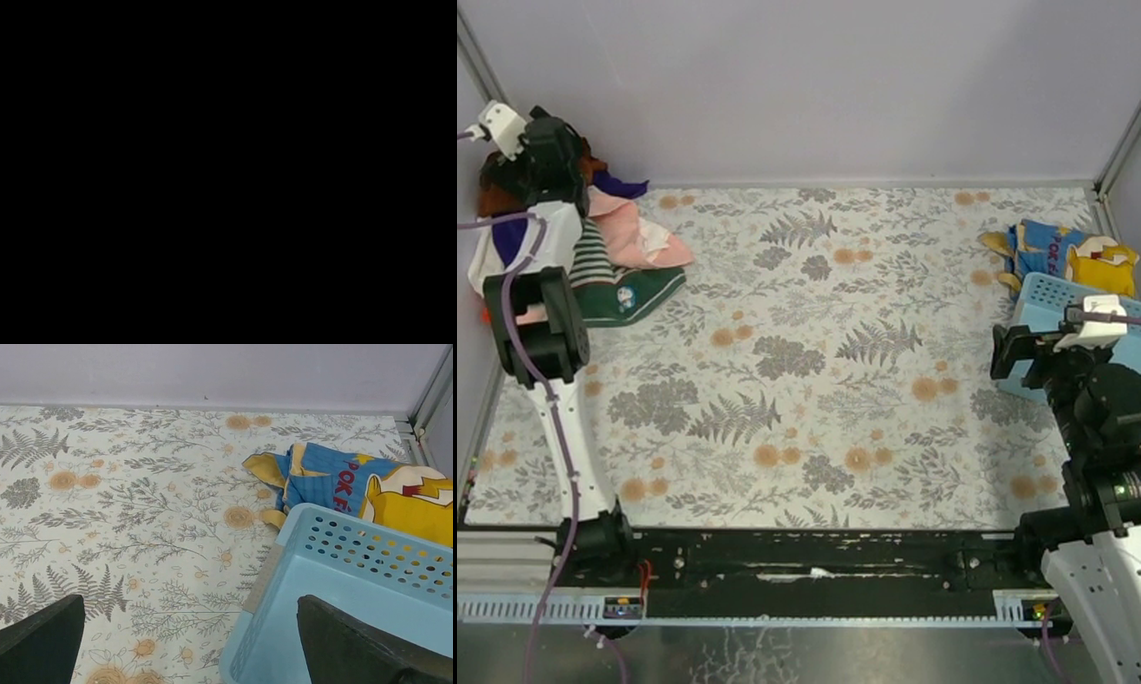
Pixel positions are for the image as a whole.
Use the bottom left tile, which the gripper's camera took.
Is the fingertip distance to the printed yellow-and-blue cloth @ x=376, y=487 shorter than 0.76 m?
yes

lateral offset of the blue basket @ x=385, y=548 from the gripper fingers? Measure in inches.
right by 7.8 in

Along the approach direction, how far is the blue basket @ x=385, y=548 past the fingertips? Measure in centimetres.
16.9 cm

